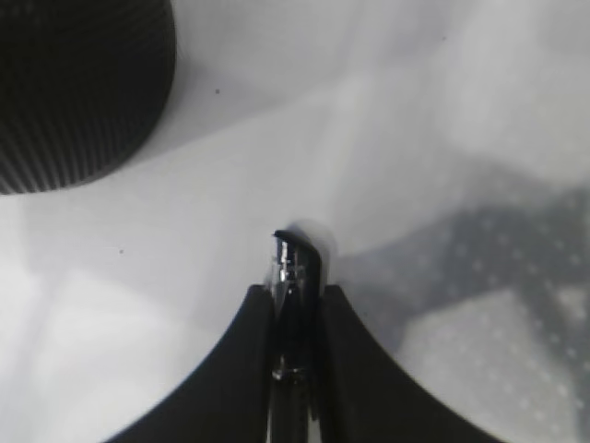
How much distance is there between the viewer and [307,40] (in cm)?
11.6

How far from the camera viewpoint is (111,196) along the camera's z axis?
12.3 cm

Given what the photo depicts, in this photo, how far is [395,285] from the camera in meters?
0.121

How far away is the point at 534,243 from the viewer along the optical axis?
11.8 centimetres

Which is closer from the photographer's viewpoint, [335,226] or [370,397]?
[370,397]

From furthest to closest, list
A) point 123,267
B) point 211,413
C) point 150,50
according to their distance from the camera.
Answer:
point 123,267, point 150,50, point 211,413

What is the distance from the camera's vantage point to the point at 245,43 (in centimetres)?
11.7

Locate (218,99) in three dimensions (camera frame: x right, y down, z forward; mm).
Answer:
(-21, -28, 119)

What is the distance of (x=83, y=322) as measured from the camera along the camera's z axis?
12.6cm

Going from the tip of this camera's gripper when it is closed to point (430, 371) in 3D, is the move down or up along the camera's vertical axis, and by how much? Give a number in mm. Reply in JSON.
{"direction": "down", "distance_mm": 19}

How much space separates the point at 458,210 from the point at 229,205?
60 mm

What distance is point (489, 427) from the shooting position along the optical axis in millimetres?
122

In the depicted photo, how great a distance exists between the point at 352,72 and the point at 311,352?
7.0cm

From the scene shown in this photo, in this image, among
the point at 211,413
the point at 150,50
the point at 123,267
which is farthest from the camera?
the point at 123,267

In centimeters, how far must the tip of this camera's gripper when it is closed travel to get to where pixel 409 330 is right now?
3.2

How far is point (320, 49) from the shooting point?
0.382 ft

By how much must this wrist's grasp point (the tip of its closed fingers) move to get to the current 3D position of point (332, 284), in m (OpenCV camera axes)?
(0.011, -0.004, 0.000)

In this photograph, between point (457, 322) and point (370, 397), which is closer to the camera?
point (370, 397)

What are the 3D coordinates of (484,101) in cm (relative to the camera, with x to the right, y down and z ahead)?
(4.7, -2.6, 11.5)

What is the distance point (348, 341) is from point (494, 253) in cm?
5.3

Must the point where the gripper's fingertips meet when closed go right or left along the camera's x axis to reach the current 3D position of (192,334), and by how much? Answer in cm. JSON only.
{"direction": "left", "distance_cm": 2.8}

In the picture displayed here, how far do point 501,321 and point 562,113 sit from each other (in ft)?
0.181

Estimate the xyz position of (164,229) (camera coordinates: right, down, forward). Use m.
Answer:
(-0.036, 0.007, 0.123)

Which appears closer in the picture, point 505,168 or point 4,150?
point 4,150

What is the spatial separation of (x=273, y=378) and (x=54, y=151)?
67 millimetres

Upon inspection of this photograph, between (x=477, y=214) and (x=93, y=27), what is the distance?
0.097 meters

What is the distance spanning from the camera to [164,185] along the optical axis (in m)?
0.122
